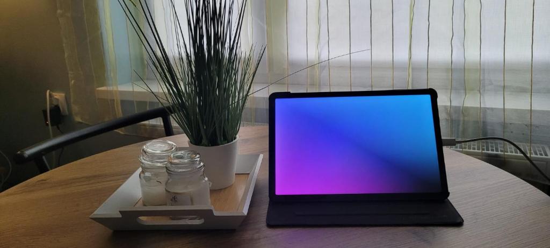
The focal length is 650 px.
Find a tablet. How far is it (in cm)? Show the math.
Pixel: (354, 145)
Opposite edges: (269, 145), (440, 147)
Span in the image = √((440 - 269)² + (147 - 145)²) = 171 px
Physical span ≈ 28.9 cm
Depth = focal length × physical span / span in the image = 650 × 28.9 / 171 = 109.9 cm
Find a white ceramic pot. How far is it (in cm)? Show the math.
Pixel: (219, 162)
Opposite edges: (215, 146), (225, 187)
Span in the image = √((225 - 215)² + (187 - 146)²) = 42 px
Physical span ≈ 7.4 cm
Depth = focal length × physical span / span in the image = 650 × 7.4 / 42 = 114.5 cm
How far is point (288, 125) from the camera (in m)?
1.12
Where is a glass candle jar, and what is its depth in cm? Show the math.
Pixel: (154, 171)
Opposite edges: (150, 205), (158, 139)
Span in the image = √((158 - 150)² + (205 - 139)²) = 66 px
Physical span ≈ 10.9 cm
Depth = focal length × physical span / span in the image = 650 × 10.9 / 66 = 107.3 cm
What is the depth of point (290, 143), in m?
1.11
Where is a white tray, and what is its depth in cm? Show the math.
Pixel: (159, 215)
Opposite edges: (89, 217), (251, 194)
Span in the image = √((251 - 89)² + (217 - 194)²) = 164 px
Physical span ≈ 26.1 cm
Depth = focal length × physical span / span in the image = 650 × 26.1 / 164 = 103.4 cm
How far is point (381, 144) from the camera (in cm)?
109.8
